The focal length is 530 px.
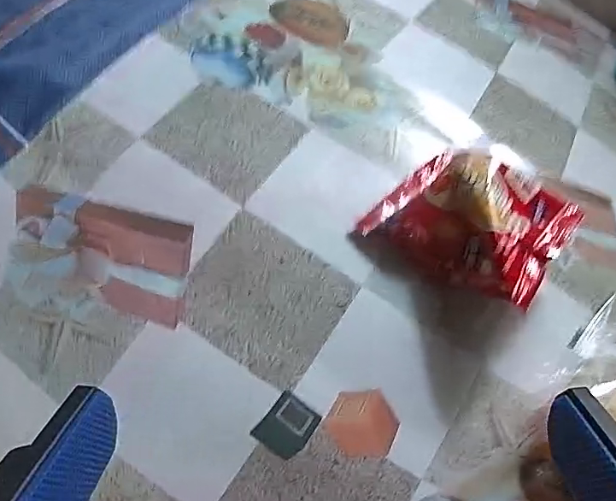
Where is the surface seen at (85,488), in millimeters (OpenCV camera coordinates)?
(-46, 49, 94)

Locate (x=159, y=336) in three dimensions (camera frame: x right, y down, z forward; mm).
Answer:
(-63, 36, 215)

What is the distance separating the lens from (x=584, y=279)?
260mm

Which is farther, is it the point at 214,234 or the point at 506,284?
the point at 214,234

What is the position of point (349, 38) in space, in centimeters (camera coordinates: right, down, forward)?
(2.5, -13.2, 30.9)

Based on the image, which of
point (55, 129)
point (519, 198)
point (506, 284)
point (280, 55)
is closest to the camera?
point (506, 284)

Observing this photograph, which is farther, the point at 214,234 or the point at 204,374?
the point at 214,234

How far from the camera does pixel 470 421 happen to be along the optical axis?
0.718ft

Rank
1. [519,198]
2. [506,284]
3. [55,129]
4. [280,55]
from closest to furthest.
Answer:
[506,284] → [519,198] → [55,129] → [280,55]

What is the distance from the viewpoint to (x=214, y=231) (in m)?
0.240

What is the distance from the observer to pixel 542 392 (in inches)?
9.00

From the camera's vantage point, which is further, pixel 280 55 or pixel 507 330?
pixel 280 55

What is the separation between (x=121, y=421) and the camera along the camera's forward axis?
197mm

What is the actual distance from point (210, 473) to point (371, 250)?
125 millimetres

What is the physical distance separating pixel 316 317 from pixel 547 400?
0.119 metres

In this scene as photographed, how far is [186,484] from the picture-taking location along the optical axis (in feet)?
0.627

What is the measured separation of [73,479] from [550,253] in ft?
0.678

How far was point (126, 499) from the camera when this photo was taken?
18.4cm

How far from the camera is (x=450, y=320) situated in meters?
0.238

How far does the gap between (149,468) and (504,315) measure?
0.582ft

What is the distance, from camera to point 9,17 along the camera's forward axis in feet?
0.924

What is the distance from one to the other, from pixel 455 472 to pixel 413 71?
0.228 meters

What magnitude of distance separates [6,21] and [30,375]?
232 millimetres
